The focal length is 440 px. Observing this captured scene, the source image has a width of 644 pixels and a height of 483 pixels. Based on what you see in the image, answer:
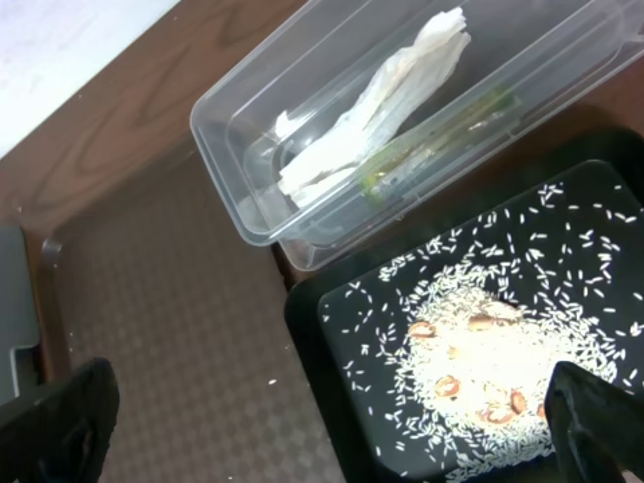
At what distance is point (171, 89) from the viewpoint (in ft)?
1.594

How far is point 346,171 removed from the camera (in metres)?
0.356

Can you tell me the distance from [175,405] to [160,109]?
1.038ft

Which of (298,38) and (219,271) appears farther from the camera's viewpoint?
(219,271)

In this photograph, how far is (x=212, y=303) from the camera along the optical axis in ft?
1.360

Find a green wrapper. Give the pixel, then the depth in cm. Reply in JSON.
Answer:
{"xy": [431, 140], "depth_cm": 31.7}

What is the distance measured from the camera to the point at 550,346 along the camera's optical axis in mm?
292

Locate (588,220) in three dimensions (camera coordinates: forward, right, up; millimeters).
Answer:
(295, 183, 14)

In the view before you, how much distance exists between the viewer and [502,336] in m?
0.306

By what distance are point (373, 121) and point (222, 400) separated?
27.8 cm

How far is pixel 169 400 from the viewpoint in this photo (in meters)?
0.418

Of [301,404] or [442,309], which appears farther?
[301,404]

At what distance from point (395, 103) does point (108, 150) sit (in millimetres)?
352

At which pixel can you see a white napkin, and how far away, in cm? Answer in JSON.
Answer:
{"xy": [370, 108], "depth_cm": 35.6}

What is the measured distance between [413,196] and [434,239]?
0.122 ft

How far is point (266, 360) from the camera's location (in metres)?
0.381

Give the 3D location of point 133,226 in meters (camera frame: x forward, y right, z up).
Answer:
(0.475, -0.205, 0.017)

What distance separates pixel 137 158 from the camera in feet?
1.613

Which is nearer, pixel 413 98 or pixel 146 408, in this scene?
pixel 413 98
